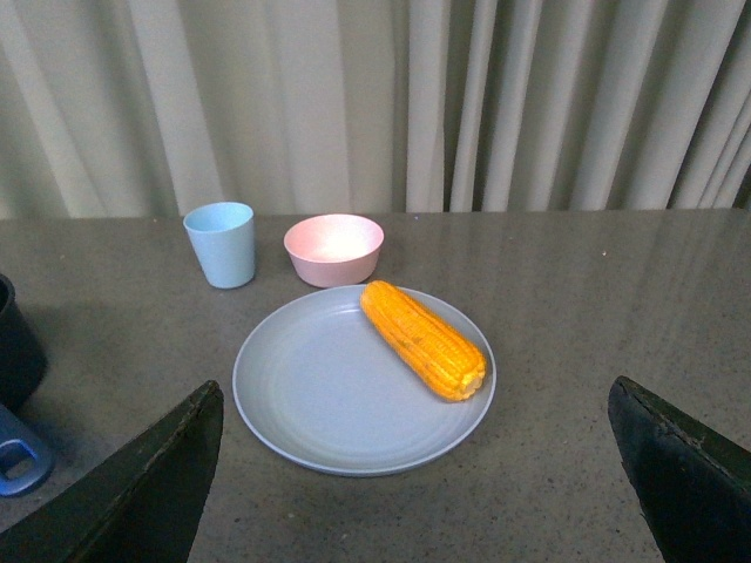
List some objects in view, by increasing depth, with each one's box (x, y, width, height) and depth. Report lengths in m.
yellow corn cob: [360, 280, 126, 121]; 0.382 m
black cup: [0, 274, 47, 137]; 0.402 m
light gray plate: [232, 285, 264, 191]; 0.419 m
light blue cup: [183, 202, 72, 87]; 0.506 m
pink bowl: [284, 213, 100, 74]; 0.615 m

